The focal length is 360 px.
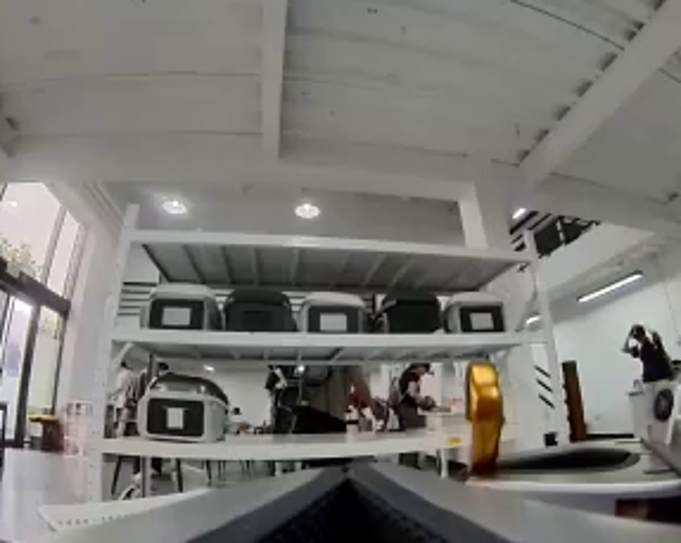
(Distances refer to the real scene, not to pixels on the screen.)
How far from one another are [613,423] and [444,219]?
4.229m

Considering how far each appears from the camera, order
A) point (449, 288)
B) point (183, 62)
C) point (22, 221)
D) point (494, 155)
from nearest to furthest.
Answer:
point (183, 62) → point (449, 288) → point (494, 155) → point (22, 221)

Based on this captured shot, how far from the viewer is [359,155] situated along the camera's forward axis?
7.791 feet

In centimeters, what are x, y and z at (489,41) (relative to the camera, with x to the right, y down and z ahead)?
(77.7, -121.1, 163.5)

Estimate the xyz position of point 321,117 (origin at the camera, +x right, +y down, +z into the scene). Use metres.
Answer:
(-0.116, -0.975, 2.171)

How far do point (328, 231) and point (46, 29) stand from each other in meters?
4.547

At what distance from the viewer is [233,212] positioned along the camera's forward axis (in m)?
5.632

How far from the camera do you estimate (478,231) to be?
2357 millimetres

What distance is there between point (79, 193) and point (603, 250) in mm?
7626

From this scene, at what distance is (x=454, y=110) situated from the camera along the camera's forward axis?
2121mm

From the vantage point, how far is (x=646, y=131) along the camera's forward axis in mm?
2117

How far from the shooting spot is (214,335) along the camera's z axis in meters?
1.267

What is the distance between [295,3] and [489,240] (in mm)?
1768

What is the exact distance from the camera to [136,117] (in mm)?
1999

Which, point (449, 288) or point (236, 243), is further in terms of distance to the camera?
point (449, 288)

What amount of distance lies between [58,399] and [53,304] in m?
1.425

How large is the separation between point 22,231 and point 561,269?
25.169ft

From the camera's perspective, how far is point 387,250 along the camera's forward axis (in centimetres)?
159.1

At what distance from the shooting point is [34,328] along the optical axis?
3.997m

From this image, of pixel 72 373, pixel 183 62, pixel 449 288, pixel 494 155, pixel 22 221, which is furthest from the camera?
pixel 72 373

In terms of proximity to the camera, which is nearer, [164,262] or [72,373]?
[164,262]

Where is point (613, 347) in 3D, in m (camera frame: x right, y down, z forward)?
(4.105, 1.091, 4.565)

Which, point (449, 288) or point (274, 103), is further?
point (449, 288)
